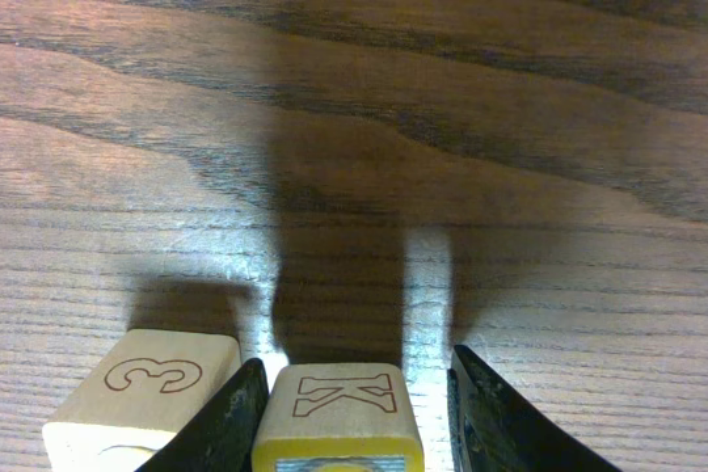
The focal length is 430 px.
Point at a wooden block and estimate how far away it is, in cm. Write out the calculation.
Position in the image: (338, 424)
Endpoints: (264, 417), (413, 417)
Span in pixels = 413 - 264 = 149 px
Actual span ≈ 2.9 cm
Depth = focal length × actual span / span in pixels = 430 × 2.9 / 149 = 8.4 cm
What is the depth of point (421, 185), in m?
0.089
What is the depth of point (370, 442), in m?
0.077
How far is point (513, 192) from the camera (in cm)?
8.8
